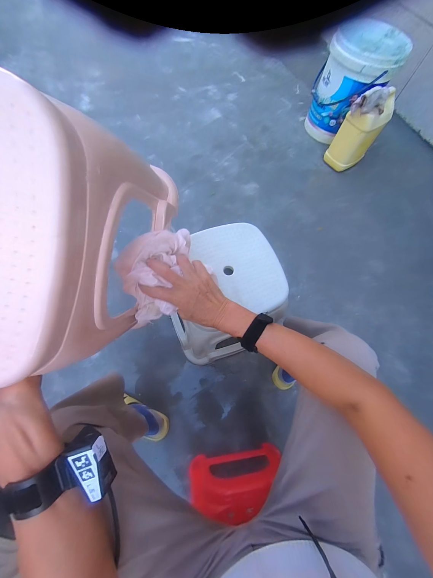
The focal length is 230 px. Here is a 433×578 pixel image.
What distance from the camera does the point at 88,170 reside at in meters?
0.19

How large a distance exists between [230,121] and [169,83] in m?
0.43

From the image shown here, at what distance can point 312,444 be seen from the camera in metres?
0.35

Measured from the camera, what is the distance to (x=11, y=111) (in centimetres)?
15.5

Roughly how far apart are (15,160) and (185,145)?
3.612ft

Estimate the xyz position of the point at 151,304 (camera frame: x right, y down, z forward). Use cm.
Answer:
(-10.7, 2.5, 37.1)

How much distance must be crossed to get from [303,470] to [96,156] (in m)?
0.49

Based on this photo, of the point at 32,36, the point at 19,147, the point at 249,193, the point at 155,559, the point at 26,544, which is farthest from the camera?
the point at 32,36

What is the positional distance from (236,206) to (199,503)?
950 millimetres

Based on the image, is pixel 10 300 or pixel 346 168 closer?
pixel 10 300

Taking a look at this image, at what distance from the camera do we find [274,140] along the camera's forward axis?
3.673ft

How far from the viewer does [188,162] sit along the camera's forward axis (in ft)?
3.43

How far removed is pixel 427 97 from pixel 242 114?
35.45 inches

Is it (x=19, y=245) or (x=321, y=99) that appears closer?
(x=19, y=245)

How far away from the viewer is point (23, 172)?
6.43 inches

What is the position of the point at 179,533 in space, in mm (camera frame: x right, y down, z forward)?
(-55, 364, 336)

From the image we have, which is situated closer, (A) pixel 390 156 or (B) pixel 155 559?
(B) pixel 155 559

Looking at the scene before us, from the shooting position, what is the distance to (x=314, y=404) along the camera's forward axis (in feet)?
1.16

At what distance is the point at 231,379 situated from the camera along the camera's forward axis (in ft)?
2.40

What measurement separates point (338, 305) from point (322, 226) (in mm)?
351

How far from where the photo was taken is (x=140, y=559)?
0.28m

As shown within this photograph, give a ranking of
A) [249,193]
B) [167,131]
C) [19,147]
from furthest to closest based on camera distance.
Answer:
1. [167,131]
2. [249,193]
3. [19,147]

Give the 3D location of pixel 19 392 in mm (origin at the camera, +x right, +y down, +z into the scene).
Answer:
(-198, 104, 226)
